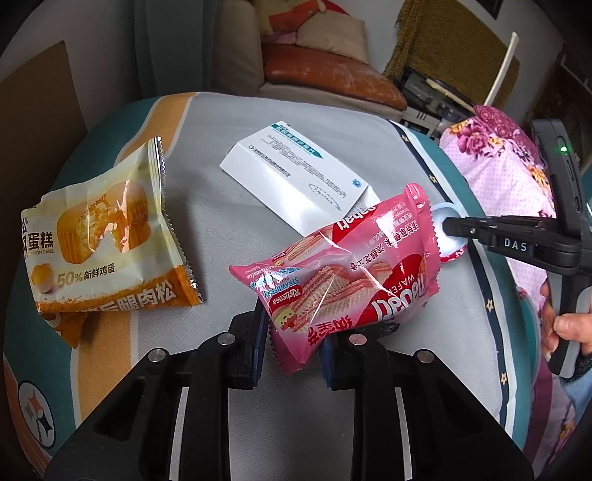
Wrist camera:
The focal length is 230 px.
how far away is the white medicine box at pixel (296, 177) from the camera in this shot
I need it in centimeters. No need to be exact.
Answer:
17 cm
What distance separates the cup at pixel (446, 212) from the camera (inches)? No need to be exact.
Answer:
7 in
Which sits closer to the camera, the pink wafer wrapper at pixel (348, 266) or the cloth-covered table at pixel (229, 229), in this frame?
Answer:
The pink wafer wrapper
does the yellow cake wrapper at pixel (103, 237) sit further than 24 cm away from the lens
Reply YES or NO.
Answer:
NO
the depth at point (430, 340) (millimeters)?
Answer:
142 mm
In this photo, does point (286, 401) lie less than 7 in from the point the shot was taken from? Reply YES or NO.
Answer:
YES
